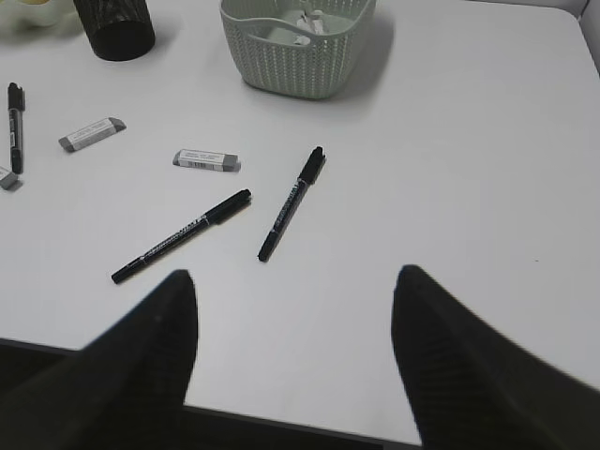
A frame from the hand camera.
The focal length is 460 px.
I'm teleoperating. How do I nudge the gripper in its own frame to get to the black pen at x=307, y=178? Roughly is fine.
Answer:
Right: 1 inch / down: 3 inches / forward: 12 inches
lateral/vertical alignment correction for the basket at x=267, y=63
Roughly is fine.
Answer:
Left: 1 inch, then up: 0 inches
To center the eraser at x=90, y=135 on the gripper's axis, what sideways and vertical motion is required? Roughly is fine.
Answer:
Left: 8 inches / down: 2 inches
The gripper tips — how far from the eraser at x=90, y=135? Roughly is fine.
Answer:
17 inches
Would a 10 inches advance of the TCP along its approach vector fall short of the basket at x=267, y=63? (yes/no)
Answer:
Yes
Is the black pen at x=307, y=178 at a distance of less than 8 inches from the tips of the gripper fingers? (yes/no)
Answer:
No
